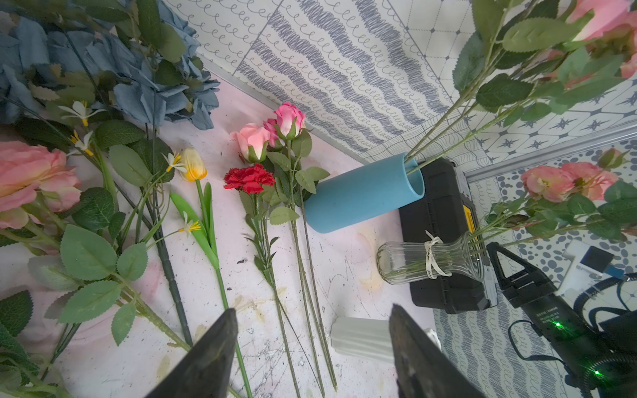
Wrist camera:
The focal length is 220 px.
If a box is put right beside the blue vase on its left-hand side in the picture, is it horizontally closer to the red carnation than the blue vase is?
Yes
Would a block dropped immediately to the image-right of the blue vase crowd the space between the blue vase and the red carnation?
No
